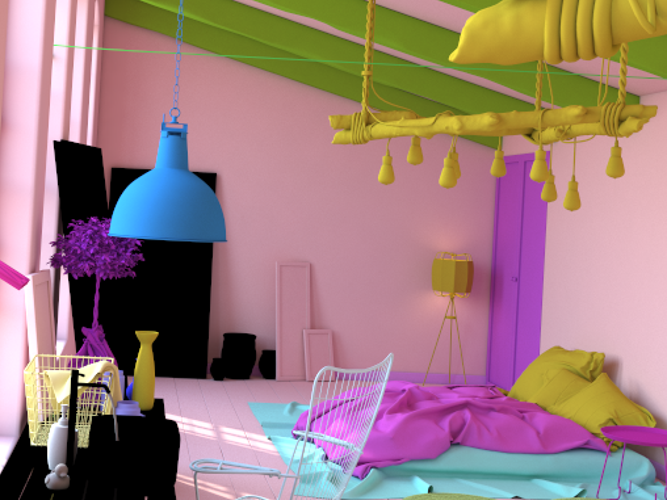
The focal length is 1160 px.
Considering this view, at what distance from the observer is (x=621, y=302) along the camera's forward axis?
32.2 ft

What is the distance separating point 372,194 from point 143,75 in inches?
112

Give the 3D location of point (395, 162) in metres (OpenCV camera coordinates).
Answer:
(0.69, -0.99, 13.05)

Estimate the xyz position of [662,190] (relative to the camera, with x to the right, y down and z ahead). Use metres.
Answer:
(2.52, -0.46, 9.14)

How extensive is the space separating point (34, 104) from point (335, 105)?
7695 mm

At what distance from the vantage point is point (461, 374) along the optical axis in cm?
1328

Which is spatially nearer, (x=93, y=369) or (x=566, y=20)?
(x=566, y=20)

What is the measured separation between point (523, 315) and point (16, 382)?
7.60 m

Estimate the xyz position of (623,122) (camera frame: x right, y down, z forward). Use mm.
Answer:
(1543, -685, 6321)

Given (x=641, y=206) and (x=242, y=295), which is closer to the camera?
(x=641, y=206)

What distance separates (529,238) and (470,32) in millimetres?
10616

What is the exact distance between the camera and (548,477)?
28.4 ft

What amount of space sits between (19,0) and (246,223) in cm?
750

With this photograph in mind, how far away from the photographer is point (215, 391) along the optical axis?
457 inches

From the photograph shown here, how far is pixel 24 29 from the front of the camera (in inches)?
212

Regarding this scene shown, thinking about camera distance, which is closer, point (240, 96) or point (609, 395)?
point (609, 395)

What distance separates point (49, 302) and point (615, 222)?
18.8ft

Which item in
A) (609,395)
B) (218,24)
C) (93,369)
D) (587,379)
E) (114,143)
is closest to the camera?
(93,369)

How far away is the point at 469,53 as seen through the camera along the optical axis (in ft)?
5.52

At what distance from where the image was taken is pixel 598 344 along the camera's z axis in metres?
10.3

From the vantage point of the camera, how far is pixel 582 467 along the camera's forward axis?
8680mm

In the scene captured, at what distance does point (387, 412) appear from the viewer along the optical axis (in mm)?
8753

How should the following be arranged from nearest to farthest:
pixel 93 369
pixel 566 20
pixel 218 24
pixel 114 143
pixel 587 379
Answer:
pixel 566 20
pixel 93 369
pixel 587 379
pixel 218 24
pixel 114 143
